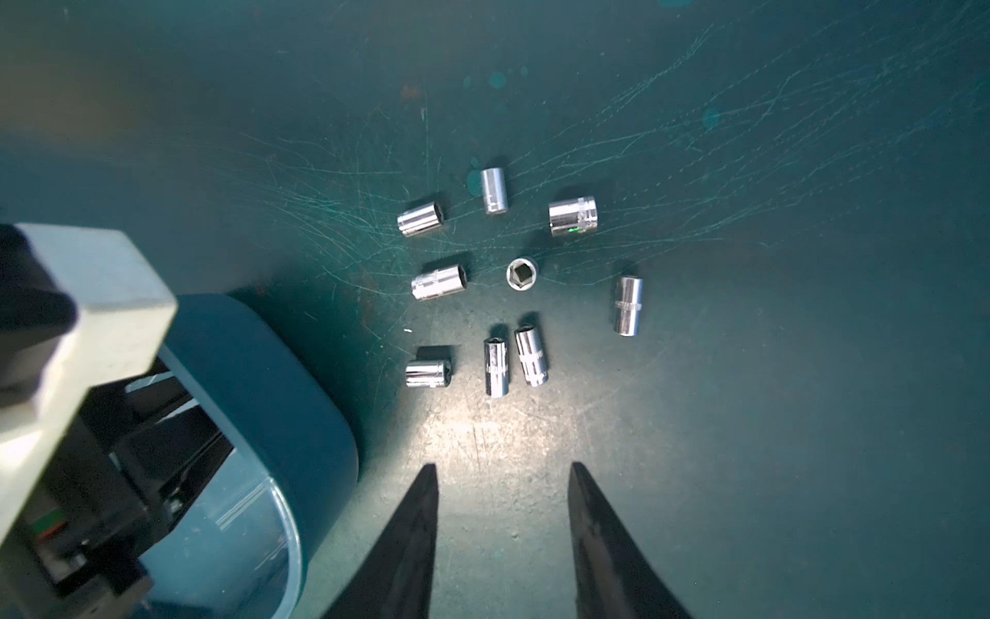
Wrist-cam up/down from the tool axis toward the chrome socket located at <441, 282>: up
the chrome socket located at <441, 282> side relative to gripper (left/right): left
fingers to the chrome socket located at <441, 282> forward along the gripper's pointing direction (centimeters): 9.6
